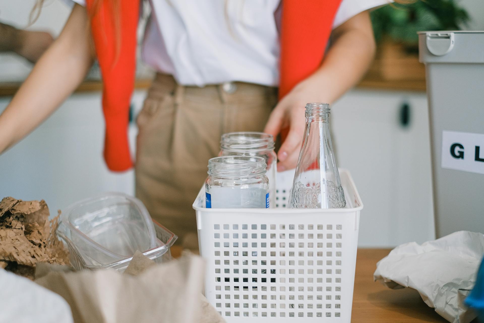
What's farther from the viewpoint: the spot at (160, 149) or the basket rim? The spot at (160, 149)
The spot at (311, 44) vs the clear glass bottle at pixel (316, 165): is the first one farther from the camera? Yes
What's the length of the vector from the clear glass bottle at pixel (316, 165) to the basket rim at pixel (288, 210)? About 0.103 m
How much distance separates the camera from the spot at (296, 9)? About 0.997 m
